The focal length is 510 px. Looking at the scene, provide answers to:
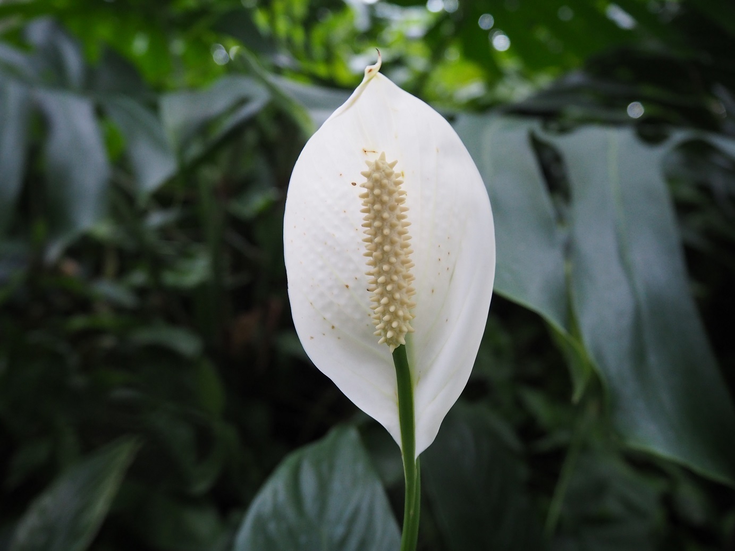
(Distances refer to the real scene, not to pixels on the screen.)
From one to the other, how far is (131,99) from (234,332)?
1.04 feet

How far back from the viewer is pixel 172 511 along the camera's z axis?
0.54 m

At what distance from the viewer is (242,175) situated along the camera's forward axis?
2.85 ft

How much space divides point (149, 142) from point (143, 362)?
305 mm

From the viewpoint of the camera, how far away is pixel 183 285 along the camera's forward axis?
0.74 m

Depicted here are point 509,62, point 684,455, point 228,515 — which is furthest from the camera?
point 509,62

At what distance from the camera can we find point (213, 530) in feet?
1.72

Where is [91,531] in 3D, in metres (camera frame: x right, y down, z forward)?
(-0.25, 0.23, 0.46)

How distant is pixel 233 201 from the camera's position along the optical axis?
0.82m

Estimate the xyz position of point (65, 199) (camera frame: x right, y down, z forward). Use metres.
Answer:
(-0.27, -0.07, 0.46)

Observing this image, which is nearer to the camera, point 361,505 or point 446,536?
point 361,505

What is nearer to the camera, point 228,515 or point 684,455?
point 684,455

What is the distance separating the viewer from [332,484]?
0.33m

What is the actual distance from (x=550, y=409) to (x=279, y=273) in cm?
41

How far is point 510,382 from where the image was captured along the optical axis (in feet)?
2.36

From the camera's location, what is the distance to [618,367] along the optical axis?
0.96 ft

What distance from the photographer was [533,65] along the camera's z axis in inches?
35.1

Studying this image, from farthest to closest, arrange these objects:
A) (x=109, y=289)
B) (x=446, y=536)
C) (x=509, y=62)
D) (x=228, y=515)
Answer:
(x=509, y=62) > (x=109, y=289) > (x=228, y=515) > (x=446, y=536)

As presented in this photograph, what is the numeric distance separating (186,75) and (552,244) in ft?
2.72

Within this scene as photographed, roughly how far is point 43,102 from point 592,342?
57cm

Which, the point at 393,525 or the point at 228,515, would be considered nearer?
the point at 393,525

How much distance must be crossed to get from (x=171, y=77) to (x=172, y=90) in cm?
20

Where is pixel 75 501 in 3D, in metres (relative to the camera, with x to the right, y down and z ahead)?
(-0.28, 0.22, 0.50)
